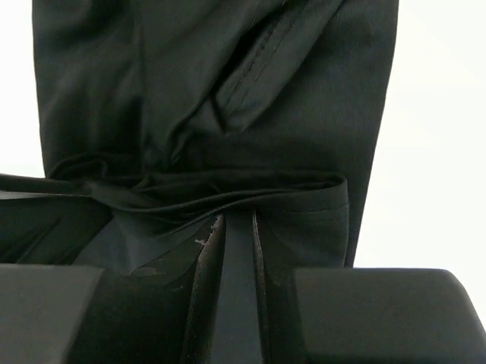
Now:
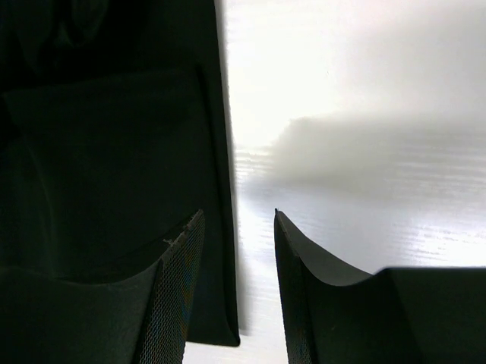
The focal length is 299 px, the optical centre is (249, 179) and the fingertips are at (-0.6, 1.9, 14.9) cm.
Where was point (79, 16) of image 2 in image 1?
[231, 100]
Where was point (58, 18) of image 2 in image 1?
[206, 97]
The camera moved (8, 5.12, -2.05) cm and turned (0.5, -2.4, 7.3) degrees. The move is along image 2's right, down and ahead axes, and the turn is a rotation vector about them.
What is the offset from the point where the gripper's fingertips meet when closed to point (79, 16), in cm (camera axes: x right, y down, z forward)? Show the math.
Same point in image 1: (231, 100)
Lens distortion: small
Without the rotation = (231, 100) rotated by (-0.5, 2.4, -7.3) degrees = (234, 105)
Disparity in x = 234 - 79 = 155 px
Pixels from centre = 234 - 249 = -15 px
Depth = (focal length * move right - pixels from centre * move ahead) / disparity = (299 * 8 - (-15) * (-2.05)) / 155 = (2392 - 30.75) / 155 = 2361.25 / 155 = 15.2 cm
Right of the camera ≈ -8.8 cm
Down from the camera ≈ -8.5 cm
From the fingertips = (right, down, depth) - fingertips = (-8.8, -8.5, 15.2) - (-0.6, 1.9, 14.9) = (-8.2, -10.4, 0.3) cm
Would closing now pinch that exact spot? no
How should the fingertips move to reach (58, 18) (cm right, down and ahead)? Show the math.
Same point in image 1: (206, 97)
Lens distortion: small
Without the rotation = (206, 97) rotated by (-0.5, 2.4, -7.3) degrees = (209, 106)
Disparity in x = 209 - 58 = 151 px
Pixels from centre = 209 - 249 = -40 px
Depth = (focal length * move right - pixels from centre * move ahead) / disparity = (299 * 8 - (-40) * (-2.05)) / 151 = (2392 - 82) / 151 = 2310 / 151 = 15.3 cm
Right of the camera ≈ -9.9 cm
Down from the camera ≈ -8.4 cm
From the fingertips = (right, down, depth) - fingertips = (-9.9, -8.4, 15.3) - (-0.6, 1.9, 14.9) = (-9.3, -10.3, 0.4) cm
Would closing now pinch that exact spot? no
